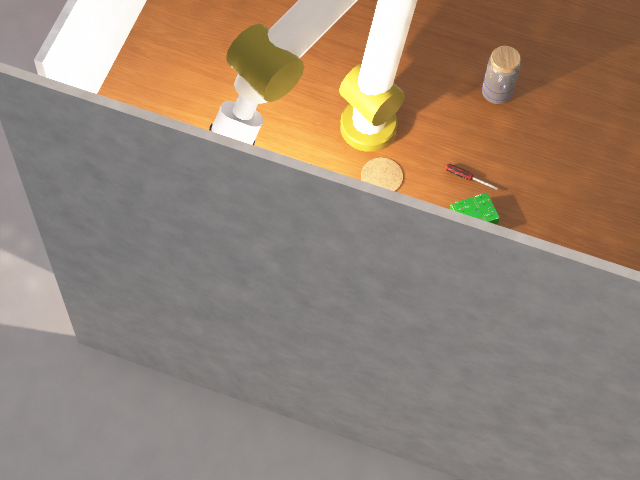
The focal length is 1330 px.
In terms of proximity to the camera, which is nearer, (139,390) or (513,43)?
(513,43)

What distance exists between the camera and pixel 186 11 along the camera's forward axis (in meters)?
3.28

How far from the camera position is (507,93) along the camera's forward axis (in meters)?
3.14

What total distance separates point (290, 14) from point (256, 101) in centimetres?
17.8

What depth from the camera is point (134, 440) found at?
3620 millimetres

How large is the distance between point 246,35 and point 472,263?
1.991 feet

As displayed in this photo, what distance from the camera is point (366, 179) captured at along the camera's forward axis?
3.07 m

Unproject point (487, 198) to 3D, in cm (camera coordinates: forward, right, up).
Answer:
(302.6, 38.2, 9.5)

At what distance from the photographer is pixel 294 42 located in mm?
2489

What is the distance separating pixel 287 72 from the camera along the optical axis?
8.162 ft

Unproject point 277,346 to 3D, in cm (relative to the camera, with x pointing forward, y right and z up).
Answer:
(323.8, -10.4, -26.0)

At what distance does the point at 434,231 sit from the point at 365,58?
579mm

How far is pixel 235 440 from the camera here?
11.902ft

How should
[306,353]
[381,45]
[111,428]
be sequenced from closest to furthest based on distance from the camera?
[381,45] < [306,353] < [111,428]

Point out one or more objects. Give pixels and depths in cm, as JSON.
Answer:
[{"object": "screwdriver", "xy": [465, 175], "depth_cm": 306.7}]

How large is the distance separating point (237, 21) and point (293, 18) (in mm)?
805

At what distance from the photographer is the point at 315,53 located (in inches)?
127.28

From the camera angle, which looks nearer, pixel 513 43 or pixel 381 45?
pixel 381 45
